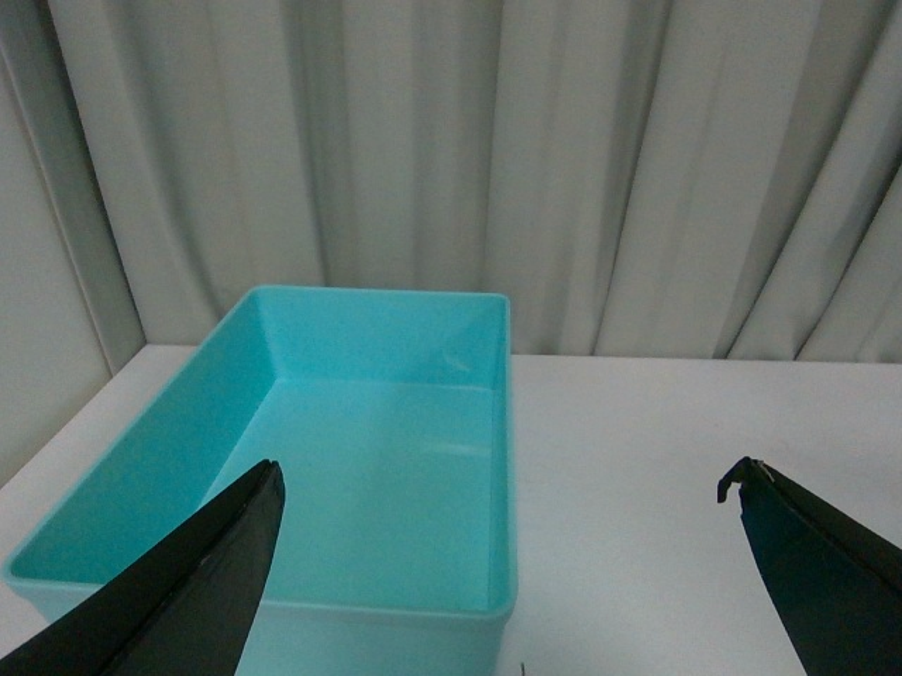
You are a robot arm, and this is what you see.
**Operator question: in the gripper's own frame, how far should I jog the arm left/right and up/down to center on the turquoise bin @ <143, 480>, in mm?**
Left: 204 millimeters / down: 182 millimeters

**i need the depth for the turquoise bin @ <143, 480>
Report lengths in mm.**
354 millimeters

